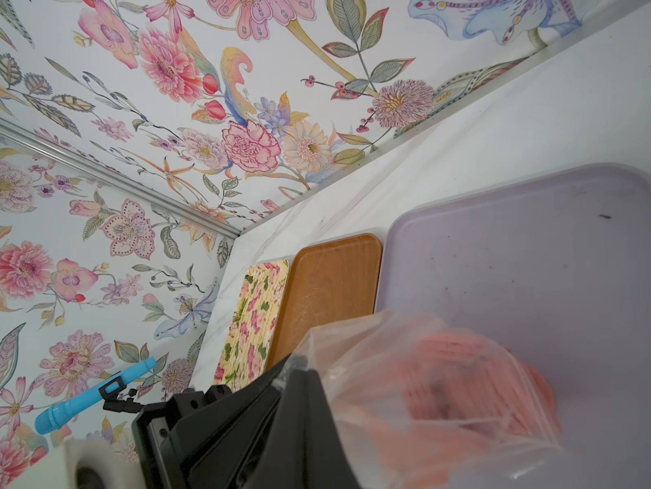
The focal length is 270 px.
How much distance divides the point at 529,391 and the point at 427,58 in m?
0.349

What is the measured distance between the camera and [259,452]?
5.54 inches

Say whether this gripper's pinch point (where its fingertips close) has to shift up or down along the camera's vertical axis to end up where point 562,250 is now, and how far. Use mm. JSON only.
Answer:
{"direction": "up", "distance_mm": 44}

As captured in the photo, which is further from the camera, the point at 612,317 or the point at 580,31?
the point at 580,31

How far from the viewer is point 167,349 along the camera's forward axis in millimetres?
796

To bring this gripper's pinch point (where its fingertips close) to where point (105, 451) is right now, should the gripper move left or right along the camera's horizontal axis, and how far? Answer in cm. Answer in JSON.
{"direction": "left", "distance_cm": 8.5}

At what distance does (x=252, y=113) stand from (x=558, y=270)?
0.462 meters

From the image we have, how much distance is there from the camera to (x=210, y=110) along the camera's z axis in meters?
0.480

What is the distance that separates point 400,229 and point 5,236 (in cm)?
89.9

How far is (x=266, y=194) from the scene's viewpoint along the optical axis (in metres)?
0.704

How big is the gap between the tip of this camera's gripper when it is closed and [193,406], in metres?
0.137

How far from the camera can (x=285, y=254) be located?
0.595 m

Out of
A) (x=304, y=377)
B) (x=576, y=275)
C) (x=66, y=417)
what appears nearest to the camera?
(x=304, y=377)

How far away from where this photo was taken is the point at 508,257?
255 millimetres

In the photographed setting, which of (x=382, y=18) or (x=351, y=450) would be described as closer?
(x=351, y=450)

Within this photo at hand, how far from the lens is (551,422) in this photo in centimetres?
19.6

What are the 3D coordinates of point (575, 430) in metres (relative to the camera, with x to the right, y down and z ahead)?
(0.156, 0.109, 0.191)

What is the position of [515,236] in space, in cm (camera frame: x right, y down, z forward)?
(16.7, -0.8, 25.8)

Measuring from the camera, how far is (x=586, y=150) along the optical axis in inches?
9.58

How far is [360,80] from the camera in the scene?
0.389 meters

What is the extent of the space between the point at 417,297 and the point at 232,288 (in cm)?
60.0

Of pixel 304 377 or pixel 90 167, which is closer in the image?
pixel 304 377

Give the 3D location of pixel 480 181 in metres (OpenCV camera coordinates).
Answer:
(0.165, -0.063, 0.306)

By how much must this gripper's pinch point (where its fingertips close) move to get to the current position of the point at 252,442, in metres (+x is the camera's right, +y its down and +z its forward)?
(-0.031, 0.048, 0.045)

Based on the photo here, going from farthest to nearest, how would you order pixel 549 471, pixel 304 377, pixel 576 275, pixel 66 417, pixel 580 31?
pixel 66 417
pixel 580 31
pixel 576 275
pixel 549 471
pixel 304 377

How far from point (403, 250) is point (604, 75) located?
22.5 cm

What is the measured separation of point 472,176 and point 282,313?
0.358 m
